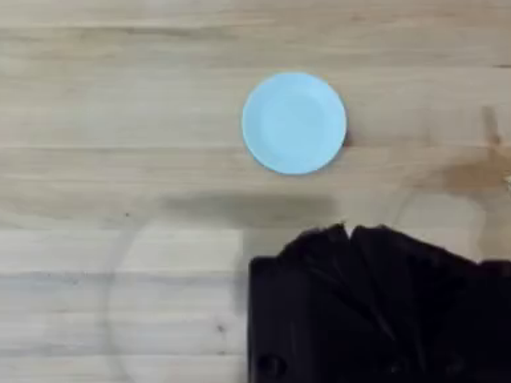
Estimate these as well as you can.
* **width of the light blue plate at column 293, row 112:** 0.114 m
